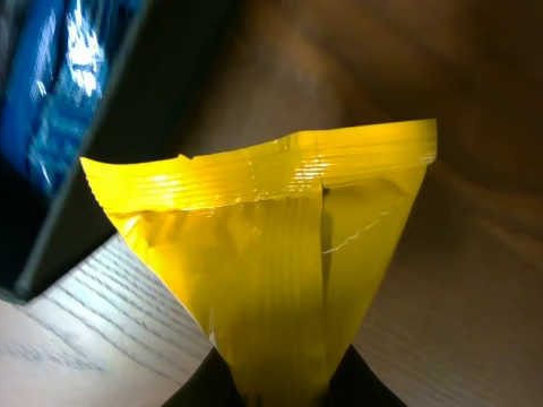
Q1. How far is the spot at pixel 70,174 from where the picture was taken in meters? Digits only.
A1. 0.098

Q2. Along the viewing direction, how far away is the spot at pixel 456,183 in meters? Digits only.
A2. 0.184

Q3. depth from camera for the spot at pixel 37,188
Measure in meters. Digits only.
A3. 0.172

Q4. Find the distance between the spot at pixel 414,55 and the camera. Measure in meters. Digits only.
A4. 0.170

